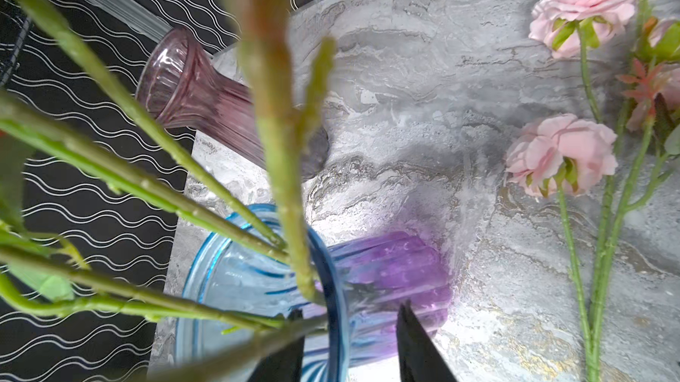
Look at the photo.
- Turning the picture a quarter turn clockwise, is the flower stem at x=598, y=304 then above or below the vase at x=185, y=93?
- below
- Which would be the incorrect pick if the instruction was 'take the one on the right in this view', the vase at x=185, y=93 or the flower stem at x=598, y=304?
- the vase
